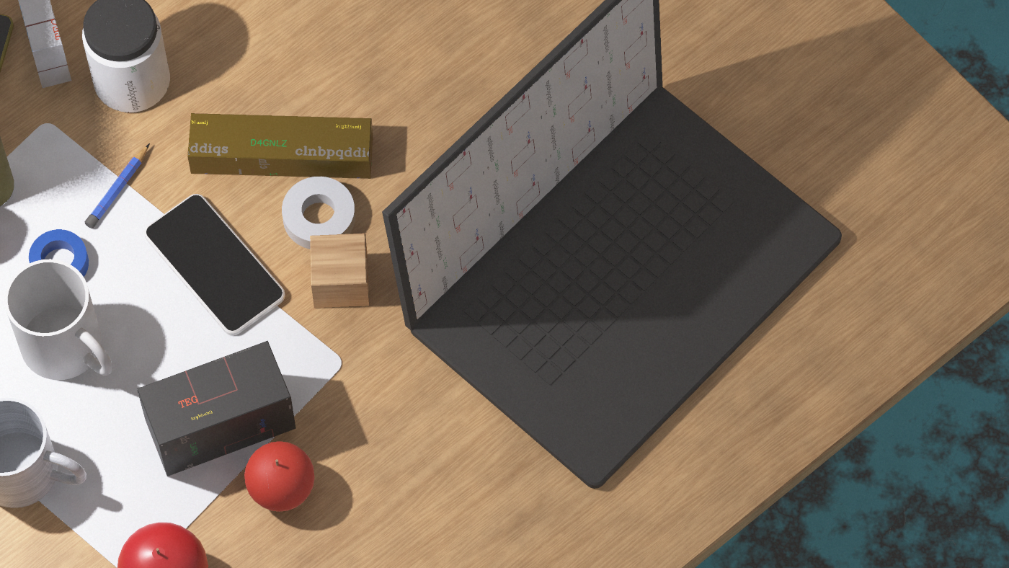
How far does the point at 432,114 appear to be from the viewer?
3076 millimetres

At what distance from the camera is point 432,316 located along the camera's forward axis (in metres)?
2.972

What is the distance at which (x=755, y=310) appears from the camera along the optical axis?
2975mm

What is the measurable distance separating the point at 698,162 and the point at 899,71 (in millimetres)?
230

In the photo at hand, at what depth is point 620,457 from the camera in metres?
2.912

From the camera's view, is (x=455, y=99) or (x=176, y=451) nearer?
(x=176, y=451)

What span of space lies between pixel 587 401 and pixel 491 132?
0.282 metres

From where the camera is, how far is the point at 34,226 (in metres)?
3.022

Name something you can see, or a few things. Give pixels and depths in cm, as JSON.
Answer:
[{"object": "box", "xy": [45, 42], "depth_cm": 302.3}, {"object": "pencil", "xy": [115, 189], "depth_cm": 302.8}]

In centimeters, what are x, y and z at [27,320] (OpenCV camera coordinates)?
(-45.2, 3.5, 296.8)

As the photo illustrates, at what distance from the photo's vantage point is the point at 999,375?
3.713m

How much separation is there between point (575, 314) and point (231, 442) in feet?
1.143

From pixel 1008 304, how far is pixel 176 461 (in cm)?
80.6

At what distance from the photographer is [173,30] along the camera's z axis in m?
3.114

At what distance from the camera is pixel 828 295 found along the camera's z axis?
2.995 meters

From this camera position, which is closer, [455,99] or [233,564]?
[233,564]

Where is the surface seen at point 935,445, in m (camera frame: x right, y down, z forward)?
(0.506, 0.190, 3.675)
